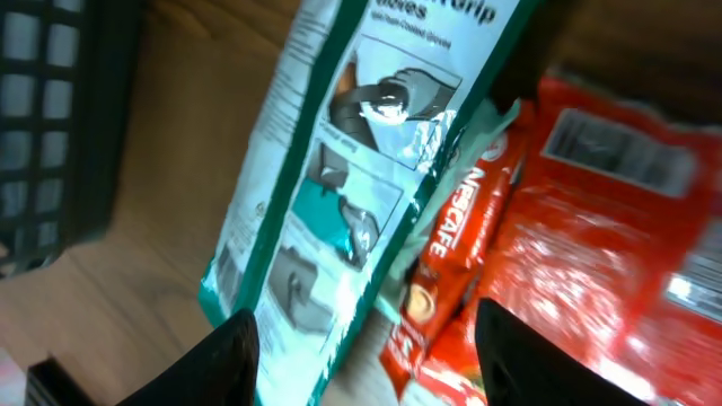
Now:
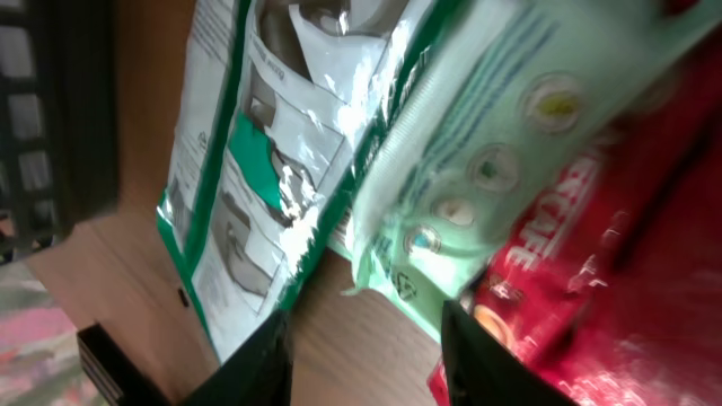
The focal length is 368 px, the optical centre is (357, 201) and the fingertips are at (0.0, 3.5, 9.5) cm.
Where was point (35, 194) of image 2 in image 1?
[42, 216]
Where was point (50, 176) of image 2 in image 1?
[59, 200]
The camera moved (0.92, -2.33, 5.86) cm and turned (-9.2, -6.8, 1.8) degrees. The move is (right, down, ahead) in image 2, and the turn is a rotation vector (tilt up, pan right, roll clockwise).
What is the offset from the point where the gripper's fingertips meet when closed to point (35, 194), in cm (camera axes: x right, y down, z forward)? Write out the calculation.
Same point in image 1: (42, 216)
Lens distortion: small
With the camera's turn undone = (42, 216) rotated by (9.2, 6.8, -1.8) degrees = (110, 166)
Parallax in x = 110 − 35 = 75 px
Pixels from centre = 110 − 357 = -247 px
Depth = (focal length × move right − pixels from centre × move ahead) / parallax = (368 × 0.92 − (-247) × 5.86) / 75 = (338.56 − (-1447.42)) / 75 = 1785.98 / 75 = 23.8 cm
Right of the camera ≈ -21.2 cm
Down from the camera ≈ -0.5 cm
Offset = (right, down, depth) − fingertips = (-21.2, -0.5, 23.8) − (0.0, 3.5, 9.5) = (-21.2, -4.0, 14.3) cm
Between the fingers? no
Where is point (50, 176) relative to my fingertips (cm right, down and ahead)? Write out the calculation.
Same point in image 1: (59, 200)
Lens distortion: small
With the camera's turn undone = (59, 200) rotated by (9.2, 6.8, -1.8) degrees = (122, 151)
Parallax in x = 122 − 50 = 72 px
Pixels from centre = 122 − 357 = -235 px
Depth = (focal length × move right − pixels from centre × move ahead) / parallax = (368 × 0.92 − (-235) × 5.86) / 72 = (338.56 − (-1377.1)) / 72 = 1715.66 / 72 = 23.8 cm
Right of the camera ≈ -20.2 cm
Down from the camera ≈ -1.7 cm
Offset = (right, down, depth) − fingertips = (-20.2, -1.7, 23.8) − (0.0, 3.5, 9.5) = (-20.2, -5.2, 14.3) cm
Between the fingers? no
